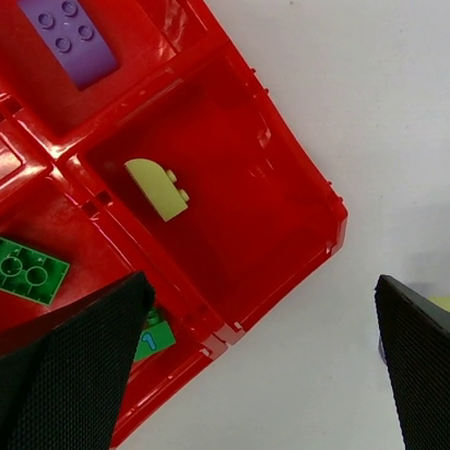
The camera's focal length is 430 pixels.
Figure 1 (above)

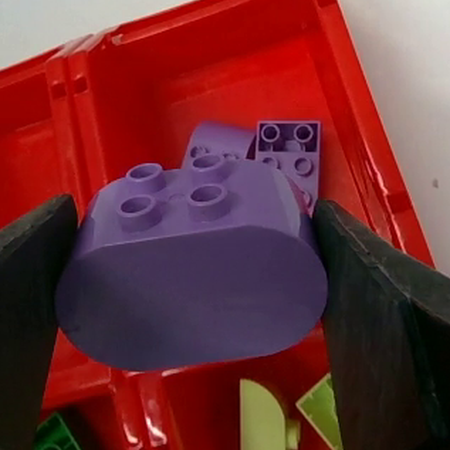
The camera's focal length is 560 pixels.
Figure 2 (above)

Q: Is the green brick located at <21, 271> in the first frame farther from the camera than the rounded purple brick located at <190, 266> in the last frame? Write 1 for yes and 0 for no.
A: 1
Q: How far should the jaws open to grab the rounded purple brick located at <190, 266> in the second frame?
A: approx. 5.5 cm
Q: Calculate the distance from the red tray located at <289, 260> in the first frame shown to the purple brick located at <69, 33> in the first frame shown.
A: approx. 21.5 cm
